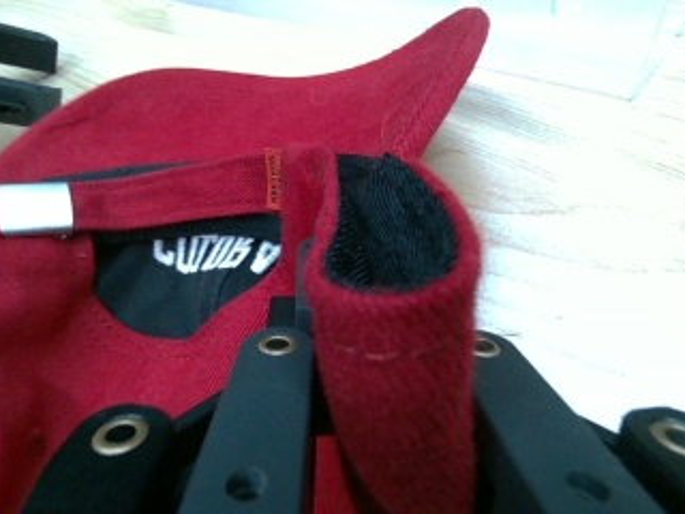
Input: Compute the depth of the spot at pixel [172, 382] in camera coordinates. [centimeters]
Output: I'd say 15.6cm.
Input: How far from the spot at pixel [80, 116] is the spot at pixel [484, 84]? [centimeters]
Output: Looks like 19.0cm.
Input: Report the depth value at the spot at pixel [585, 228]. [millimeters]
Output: I'd estimate 153mm.
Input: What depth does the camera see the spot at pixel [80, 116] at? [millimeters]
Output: 221mm from the camera.
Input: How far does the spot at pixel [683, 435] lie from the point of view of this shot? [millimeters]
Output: Approximately 61mm.
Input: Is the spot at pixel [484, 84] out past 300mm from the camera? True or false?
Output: false
